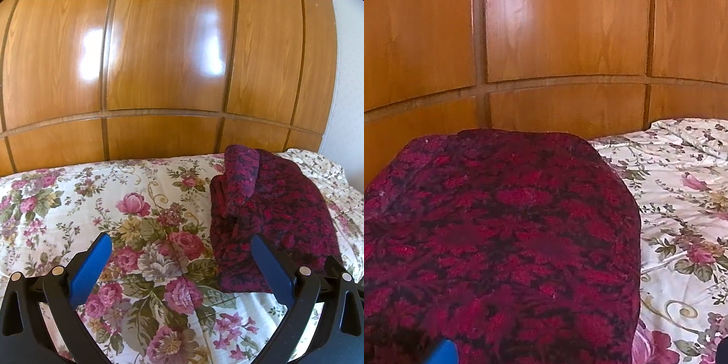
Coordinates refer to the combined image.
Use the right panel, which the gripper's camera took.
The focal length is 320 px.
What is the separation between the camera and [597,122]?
0.729m

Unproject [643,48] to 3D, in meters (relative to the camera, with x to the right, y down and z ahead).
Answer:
(0.222, -0.336, 0.700)

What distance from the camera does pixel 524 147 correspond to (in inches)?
10.92

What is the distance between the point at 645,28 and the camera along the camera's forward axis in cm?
67.8

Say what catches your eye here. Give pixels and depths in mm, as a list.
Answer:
- dark red patterned garment (482, 278): 153 mm

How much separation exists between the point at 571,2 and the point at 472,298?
63.3 centimetres

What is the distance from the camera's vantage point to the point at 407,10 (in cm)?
47.5

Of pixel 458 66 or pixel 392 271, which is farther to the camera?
pixel 458 66

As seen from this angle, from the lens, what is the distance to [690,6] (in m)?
0.697

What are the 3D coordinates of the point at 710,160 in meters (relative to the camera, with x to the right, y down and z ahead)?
(0.342, -0.057, 0.601)

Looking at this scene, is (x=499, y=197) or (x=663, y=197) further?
(x=663, y=197)

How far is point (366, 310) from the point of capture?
0.448 feet

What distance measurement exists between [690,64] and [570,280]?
81.7 centimetres

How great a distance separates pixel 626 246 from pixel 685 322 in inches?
4.38

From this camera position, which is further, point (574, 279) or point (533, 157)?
point (533, 157)

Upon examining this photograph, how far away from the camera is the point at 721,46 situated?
78.9cm

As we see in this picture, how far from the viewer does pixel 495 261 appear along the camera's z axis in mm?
162

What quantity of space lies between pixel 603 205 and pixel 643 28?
0.630m
